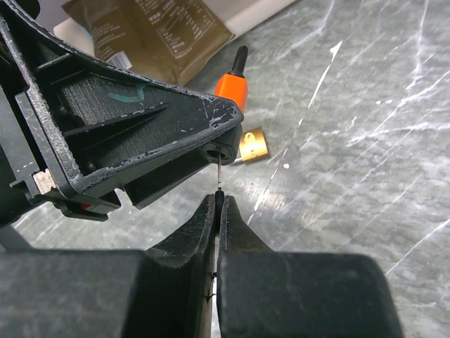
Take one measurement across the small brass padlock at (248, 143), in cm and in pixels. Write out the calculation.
Real size ≈ 3.7 cm
Opposite edges: (245, 131), (253, 160)
Size in the image = √((253 − 245)² + (160 − 131)²) = 30 px
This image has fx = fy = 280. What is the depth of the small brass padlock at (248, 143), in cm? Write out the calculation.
Depth = focal length × real size / size in the image = 280 × 3.7 / 30 = 34.5 cm
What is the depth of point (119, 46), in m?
0.383
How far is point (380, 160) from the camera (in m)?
0.280
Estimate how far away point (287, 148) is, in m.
0.317
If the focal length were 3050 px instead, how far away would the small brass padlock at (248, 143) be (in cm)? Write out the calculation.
Depth = focal length × real size / size in the image = 3050 × 3.7 / 30 = 376.2 cm
